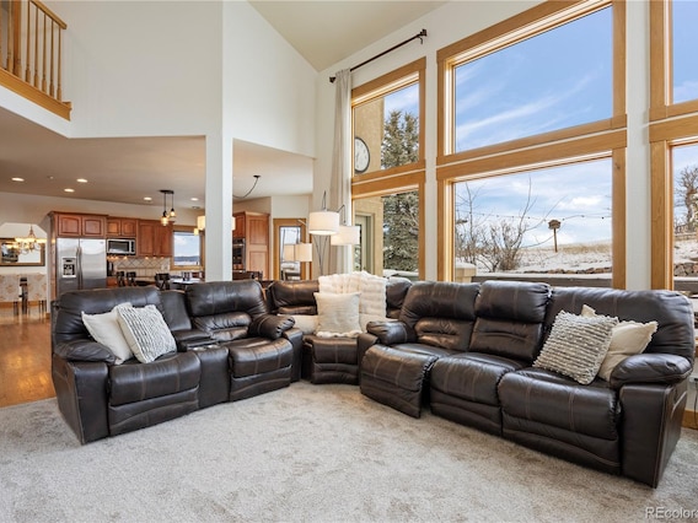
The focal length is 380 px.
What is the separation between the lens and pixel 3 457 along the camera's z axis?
2.26 metres

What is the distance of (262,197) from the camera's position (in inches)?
366

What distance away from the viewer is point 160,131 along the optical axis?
4577 millimetres

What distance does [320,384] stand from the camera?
3.69m

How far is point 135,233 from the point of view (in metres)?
9.35

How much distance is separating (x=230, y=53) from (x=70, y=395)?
13.5 feet

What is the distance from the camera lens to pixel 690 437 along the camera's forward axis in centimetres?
273

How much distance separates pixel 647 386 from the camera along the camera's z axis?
2097mm

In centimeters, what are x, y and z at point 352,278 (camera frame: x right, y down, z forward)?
(3, 19, 438)

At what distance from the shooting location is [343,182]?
5.40 metres

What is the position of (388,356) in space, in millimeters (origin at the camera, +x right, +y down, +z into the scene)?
(324, 784, 3161)

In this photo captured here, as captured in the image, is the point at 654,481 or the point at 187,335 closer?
the point at 654,481

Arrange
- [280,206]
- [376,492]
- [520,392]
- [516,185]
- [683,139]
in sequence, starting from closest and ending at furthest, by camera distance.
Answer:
[376,492] < [520,392] < [683,139] < [516,185] < [280,206]

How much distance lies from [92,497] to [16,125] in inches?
162

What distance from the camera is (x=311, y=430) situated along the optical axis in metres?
2.69

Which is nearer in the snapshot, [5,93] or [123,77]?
[5,93]

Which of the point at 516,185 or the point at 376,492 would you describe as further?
the point at 516,185

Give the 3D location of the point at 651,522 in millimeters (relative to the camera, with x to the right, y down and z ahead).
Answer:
(1374, 1188, 1802)

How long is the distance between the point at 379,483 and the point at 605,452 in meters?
1.24

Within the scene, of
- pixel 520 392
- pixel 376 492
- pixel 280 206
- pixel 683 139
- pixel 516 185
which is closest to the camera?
pixel 376 492

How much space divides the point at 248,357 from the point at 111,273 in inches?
306

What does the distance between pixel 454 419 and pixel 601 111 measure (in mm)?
2890

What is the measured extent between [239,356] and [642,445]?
2709 millimetres
